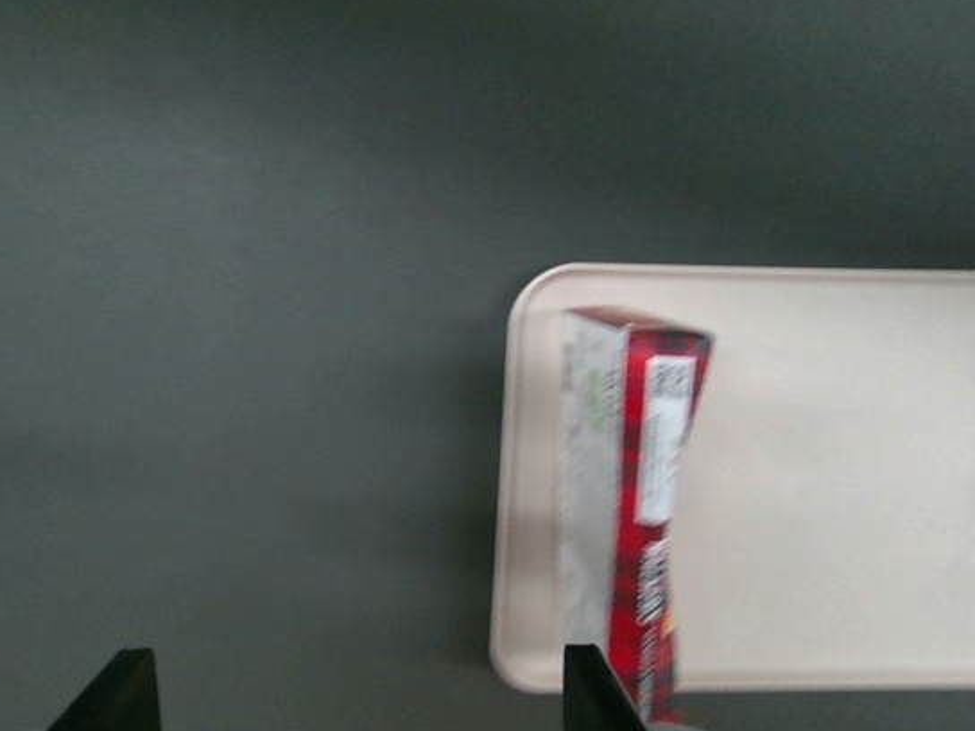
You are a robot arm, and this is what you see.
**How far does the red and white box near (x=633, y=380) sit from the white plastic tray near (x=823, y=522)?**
8.6 inches

